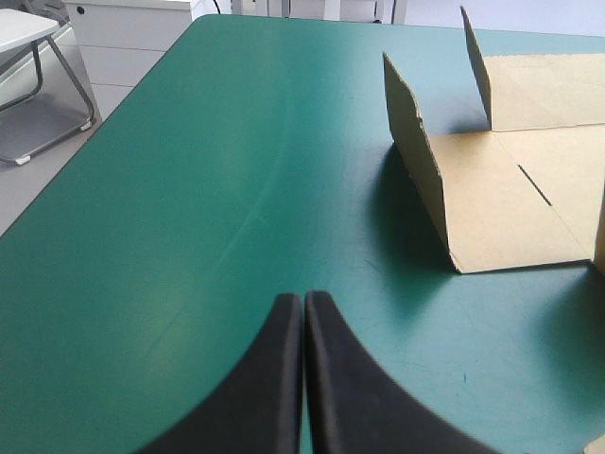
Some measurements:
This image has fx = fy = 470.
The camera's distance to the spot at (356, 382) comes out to 8 centimetres.
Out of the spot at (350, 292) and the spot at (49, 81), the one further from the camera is the spot at (49, 81).
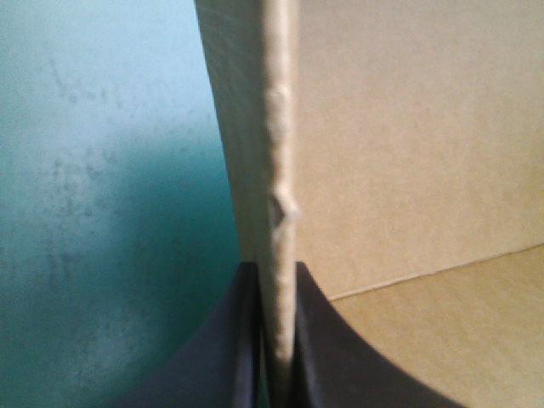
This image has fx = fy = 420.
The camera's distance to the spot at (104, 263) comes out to 27 centimetres.
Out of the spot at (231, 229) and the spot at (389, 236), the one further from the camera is the spot at (231, 229).
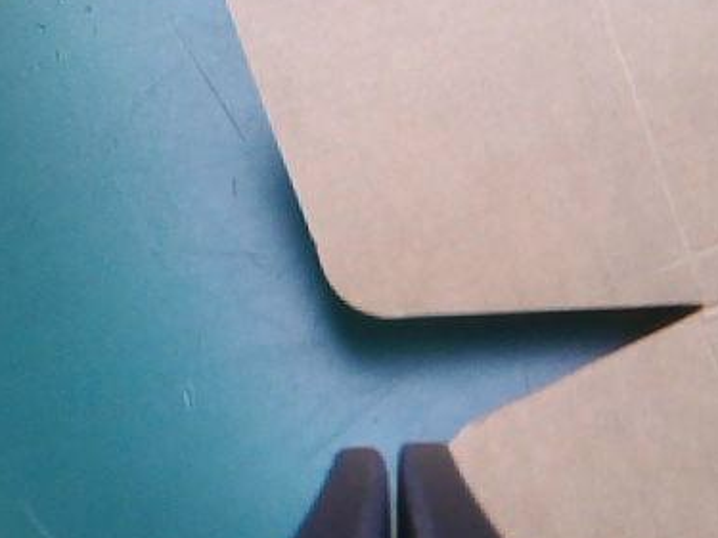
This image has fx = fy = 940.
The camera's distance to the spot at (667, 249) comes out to 25 centimetres.
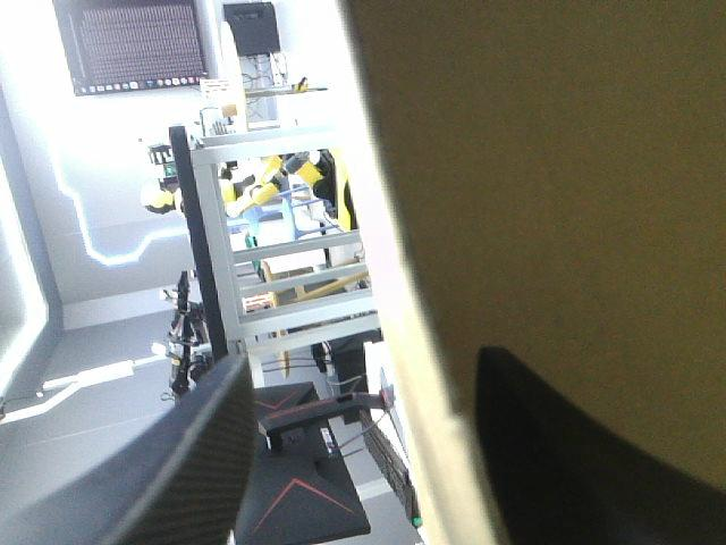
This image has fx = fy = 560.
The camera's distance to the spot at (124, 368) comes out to 194 centimetres.
